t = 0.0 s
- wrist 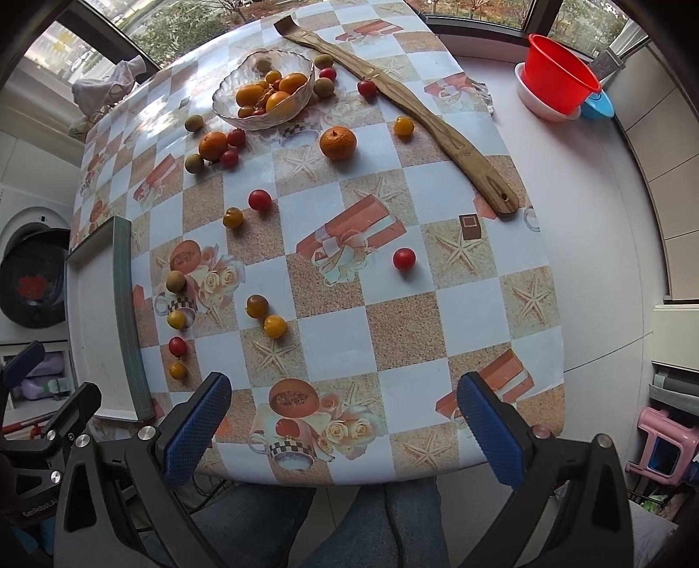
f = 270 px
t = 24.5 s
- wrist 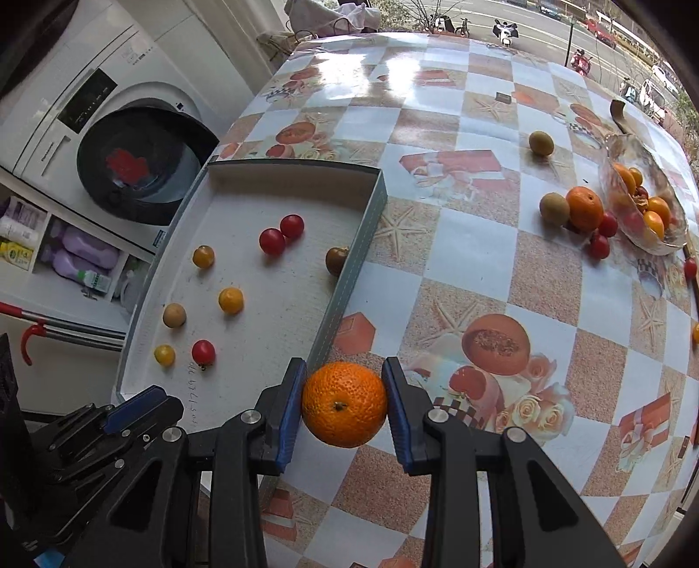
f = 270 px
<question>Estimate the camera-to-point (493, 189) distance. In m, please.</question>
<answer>0.190 metres</answer>
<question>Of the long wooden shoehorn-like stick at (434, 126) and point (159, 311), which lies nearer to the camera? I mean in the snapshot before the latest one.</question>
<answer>The long wooden shoehorn-like stick at (434, 126)</answer>
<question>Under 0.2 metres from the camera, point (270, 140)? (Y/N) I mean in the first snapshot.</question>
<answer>N</answer>
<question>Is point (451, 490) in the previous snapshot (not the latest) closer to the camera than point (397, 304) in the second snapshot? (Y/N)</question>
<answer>N</answer>
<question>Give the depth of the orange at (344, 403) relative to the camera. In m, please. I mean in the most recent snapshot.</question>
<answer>0.091 metres</answer>
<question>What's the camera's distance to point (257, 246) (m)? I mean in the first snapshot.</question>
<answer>0.264 metres</answer>
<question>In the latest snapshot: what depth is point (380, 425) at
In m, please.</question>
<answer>0.096 metres</answer>
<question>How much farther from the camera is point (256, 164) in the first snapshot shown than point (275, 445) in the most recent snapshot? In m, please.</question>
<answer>0.204 metres</answer>
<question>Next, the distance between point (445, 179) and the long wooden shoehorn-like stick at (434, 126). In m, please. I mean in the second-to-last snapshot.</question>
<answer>0.062 metres</answer>
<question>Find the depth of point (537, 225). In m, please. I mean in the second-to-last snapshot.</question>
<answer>0.217 metres</answer>
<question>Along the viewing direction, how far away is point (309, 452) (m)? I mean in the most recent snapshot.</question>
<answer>0.179 metres</answer>
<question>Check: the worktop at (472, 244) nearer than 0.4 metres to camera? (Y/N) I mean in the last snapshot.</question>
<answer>Y</answer>
